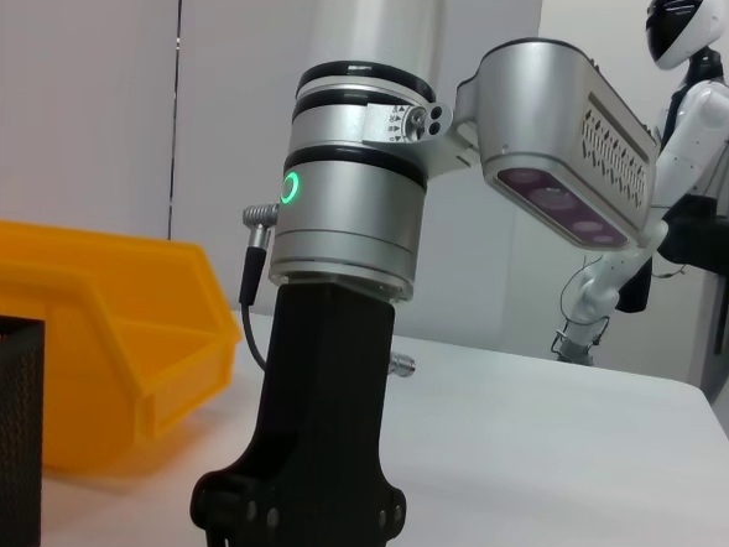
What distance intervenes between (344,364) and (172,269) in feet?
0.876

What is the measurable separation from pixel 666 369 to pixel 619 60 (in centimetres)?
98.4

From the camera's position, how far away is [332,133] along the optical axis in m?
0.297

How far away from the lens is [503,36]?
788 millimetres

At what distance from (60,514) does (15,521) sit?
65mm

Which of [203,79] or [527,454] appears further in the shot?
[203,79]

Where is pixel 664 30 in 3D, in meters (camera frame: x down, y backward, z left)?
(-0.621, -1.933, -0.762)

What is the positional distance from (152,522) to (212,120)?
0.576 metres

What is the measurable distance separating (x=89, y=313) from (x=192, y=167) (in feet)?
1.676

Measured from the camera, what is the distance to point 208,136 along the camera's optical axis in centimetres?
87.7

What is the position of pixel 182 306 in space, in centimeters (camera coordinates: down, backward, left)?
(2.3, -52.5, 12.6)

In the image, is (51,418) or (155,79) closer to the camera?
(51,418)

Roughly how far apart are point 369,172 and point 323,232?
30 millimetres

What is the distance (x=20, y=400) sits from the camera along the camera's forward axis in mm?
321

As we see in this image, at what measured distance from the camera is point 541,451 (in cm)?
52.5

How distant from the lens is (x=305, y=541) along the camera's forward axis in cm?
27.7

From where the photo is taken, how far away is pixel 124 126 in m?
0.796

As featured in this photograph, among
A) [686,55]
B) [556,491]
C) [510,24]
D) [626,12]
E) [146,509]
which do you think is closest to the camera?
[146,509]

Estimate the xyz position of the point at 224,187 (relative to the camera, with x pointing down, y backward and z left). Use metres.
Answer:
(-0.101, -0.880, 0.163)

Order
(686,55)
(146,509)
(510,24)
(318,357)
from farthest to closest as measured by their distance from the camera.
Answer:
(686,55) > (510,24) > (146,509) > (318,357)

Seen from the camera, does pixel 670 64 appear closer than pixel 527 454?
No

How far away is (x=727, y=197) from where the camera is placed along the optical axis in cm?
194.3

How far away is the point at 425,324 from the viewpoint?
838 millimetres
